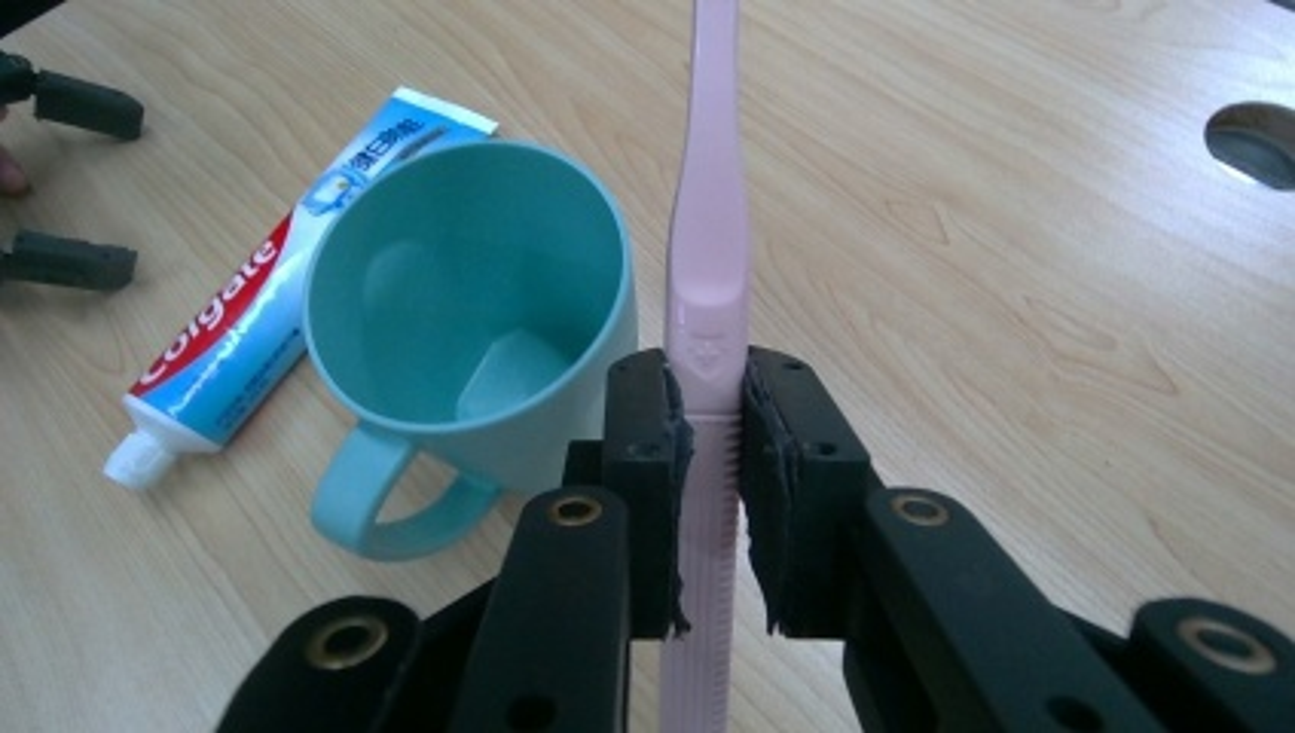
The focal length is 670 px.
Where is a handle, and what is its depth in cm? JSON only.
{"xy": [374, 453], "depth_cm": 16.2}
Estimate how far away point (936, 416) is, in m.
0.248
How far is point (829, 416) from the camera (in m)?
0.082
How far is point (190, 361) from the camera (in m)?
0.245
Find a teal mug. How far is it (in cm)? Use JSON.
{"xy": [474, 322], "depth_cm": 24.8}
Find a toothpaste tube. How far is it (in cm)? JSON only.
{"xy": [236, 349], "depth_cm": 25.2}
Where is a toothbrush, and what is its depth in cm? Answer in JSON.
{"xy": [707, 267], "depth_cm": 8.7}
